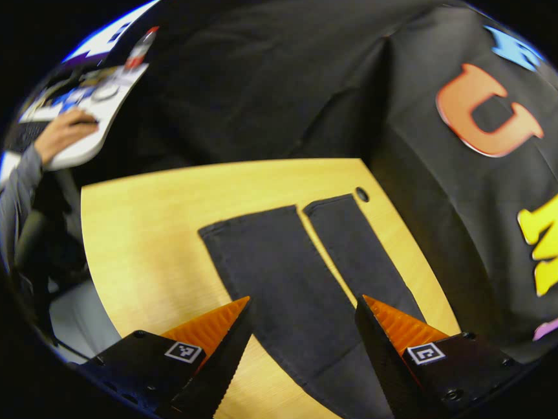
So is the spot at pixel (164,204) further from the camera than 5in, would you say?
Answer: yes
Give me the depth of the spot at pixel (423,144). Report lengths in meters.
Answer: 0.491m
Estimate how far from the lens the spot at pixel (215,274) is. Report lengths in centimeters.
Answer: 25.3cm
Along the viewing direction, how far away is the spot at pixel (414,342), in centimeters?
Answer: 6.3cm
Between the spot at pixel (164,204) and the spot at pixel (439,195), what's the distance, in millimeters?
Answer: 679mm
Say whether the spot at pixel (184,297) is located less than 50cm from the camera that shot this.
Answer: yes
